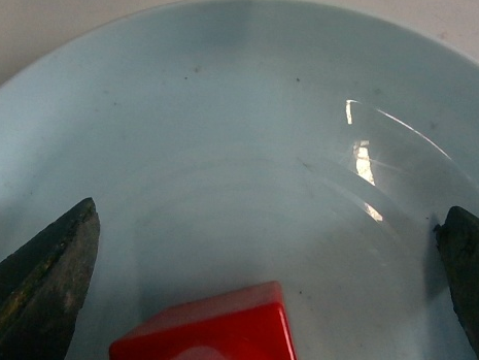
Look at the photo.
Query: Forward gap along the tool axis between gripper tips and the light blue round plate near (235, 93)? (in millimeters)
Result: Still 31 mm.
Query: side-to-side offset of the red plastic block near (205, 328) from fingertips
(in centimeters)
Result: Something like 1.3 cm left.
